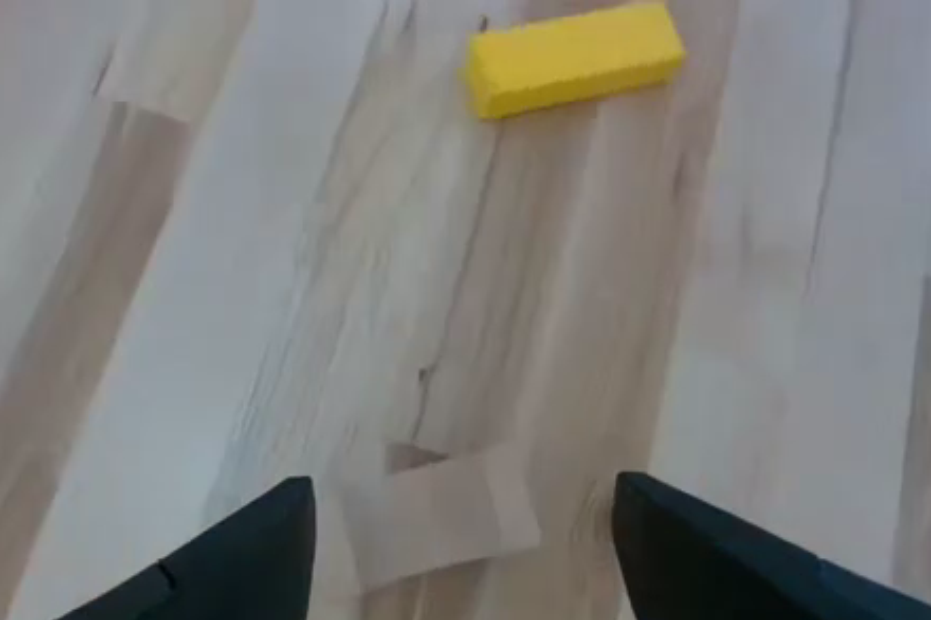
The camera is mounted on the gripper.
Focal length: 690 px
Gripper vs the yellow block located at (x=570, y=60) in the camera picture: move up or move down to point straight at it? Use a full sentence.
For pointing at the yellow block located at (x=570, y=60), the required shift in the wrist image is up.
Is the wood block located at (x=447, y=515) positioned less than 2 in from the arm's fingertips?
no
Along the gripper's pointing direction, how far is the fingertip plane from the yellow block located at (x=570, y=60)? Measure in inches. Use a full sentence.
Along the tool axis, the yellow block located at (x=570, y=60) sits beyond the tool tip by 6.4 in.
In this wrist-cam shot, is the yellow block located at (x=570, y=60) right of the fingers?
yes
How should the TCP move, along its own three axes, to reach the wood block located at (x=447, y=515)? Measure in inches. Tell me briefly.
It's 0.2 in right, 2.1 in down and 3.4 in forward.
